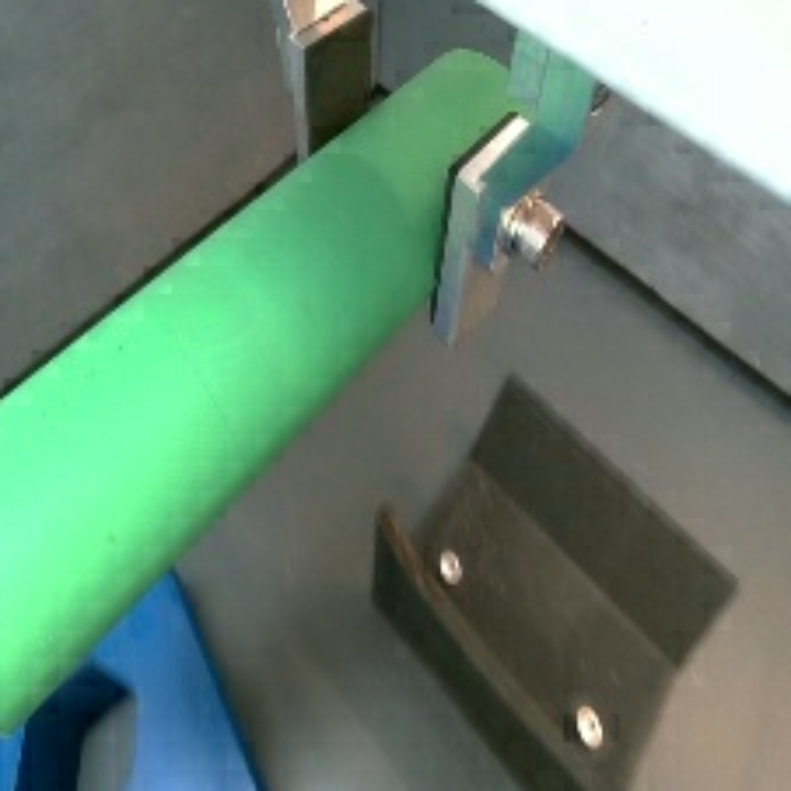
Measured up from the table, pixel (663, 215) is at 3.3 centimetres.
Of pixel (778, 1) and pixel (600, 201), pixel (778, 1) is higher.
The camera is 26.8 centimetres above the table.
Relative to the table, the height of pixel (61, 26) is 9.5 centimetres.
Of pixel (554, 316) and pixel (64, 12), pixel (554, 316) is lower.
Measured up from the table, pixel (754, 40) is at 23.7 centimetres.
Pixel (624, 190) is 3.2 centimetres above the table.
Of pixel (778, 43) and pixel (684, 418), pixel (684, 418) is lower.
